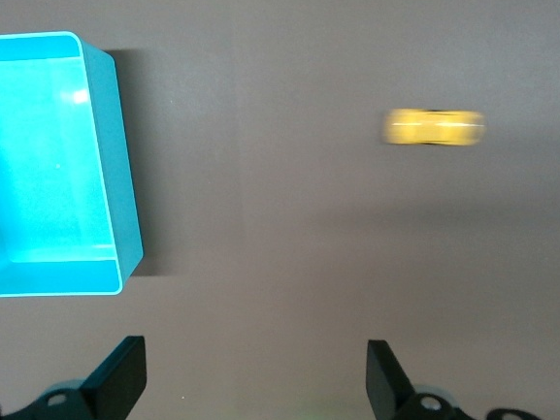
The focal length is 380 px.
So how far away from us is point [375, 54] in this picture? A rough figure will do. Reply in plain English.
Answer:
The camera sees point [375, 54] at a depth of 0.50 m.
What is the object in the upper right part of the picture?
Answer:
It is a blurred yellow object that looks like a toy car.
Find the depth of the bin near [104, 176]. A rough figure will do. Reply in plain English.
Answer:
The bin near [104, 176] sits 0.47 m from the camera.
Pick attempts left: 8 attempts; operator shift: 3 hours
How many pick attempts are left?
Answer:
8 attempts
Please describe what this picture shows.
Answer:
A grey surface is viewed from above, with a blue open container at the left, a blurred yellow object resembling a toy car at the upper right, and two black gripper fingers at the bottom edge.
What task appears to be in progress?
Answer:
Possibly putting a small object into a container.
